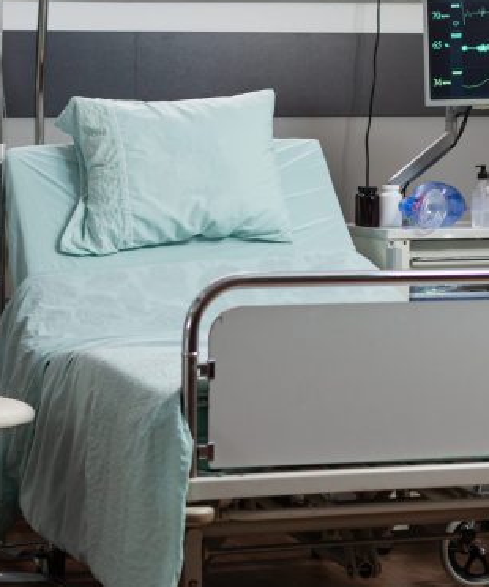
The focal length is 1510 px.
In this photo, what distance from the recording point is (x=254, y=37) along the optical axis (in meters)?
4.97

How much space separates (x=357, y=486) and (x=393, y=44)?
2.46m

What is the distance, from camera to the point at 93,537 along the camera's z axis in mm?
3189

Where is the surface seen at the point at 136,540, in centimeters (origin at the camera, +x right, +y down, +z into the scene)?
(-21, 48, 294)

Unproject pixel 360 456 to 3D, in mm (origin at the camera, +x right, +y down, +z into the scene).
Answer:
(230, 323, 3003)

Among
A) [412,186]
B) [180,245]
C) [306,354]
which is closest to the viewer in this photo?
[306,354]

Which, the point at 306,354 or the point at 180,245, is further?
the point at 180,245

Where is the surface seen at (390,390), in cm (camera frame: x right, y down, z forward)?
(29, 19, 301)

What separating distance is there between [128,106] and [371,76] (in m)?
1.10

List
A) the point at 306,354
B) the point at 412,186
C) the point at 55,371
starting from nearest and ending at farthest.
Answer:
the point at 306,354 → the point at 55,371 → the point at 412,186

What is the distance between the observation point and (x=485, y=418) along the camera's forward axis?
308 centimetres

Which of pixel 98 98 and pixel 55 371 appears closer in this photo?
pixel 55 371

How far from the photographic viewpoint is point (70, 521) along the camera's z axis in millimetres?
3400

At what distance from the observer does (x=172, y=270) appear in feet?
13.6

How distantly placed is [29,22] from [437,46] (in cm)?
130

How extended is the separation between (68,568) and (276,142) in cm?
143

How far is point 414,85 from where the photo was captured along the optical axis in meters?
5.12

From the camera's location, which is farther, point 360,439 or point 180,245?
point 180,245

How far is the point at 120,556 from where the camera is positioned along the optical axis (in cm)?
301

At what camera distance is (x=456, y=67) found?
15.0ft

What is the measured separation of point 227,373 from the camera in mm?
2899

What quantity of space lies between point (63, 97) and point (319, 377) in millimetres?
2165

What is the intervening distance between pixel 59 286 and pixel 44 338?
8.5 inches
